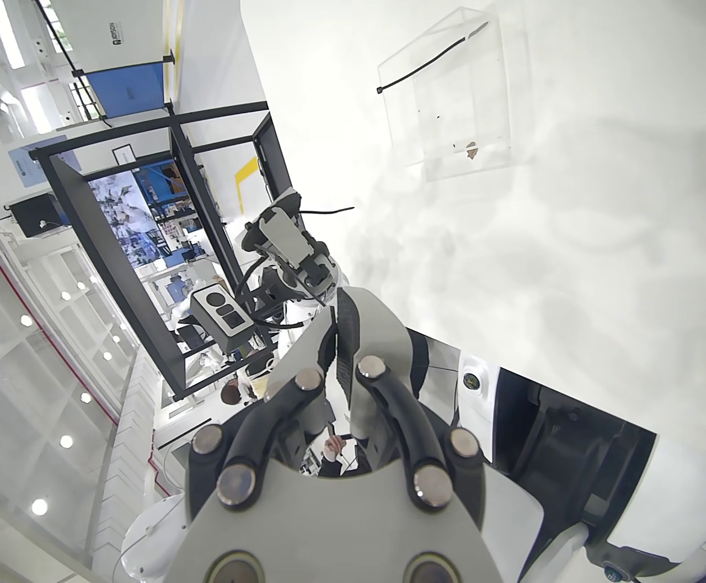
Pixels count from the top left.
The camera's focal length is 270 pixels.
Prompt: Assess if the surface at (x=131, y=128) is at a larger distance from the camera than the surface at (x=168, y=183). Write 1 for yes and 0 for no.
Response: 0

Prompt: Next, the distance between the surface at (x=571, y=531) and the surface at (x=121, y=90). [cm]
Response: 467.0 centimetres

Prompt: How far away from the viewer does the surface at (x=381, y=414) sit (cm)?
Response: 7.6 centimetres

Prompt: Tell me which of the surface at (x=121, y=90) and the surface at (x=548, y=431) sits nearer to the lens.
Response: the surface at (x=548, y=431)

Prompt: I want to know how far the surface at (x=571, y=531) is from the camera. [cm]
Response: 43.1 centimetres

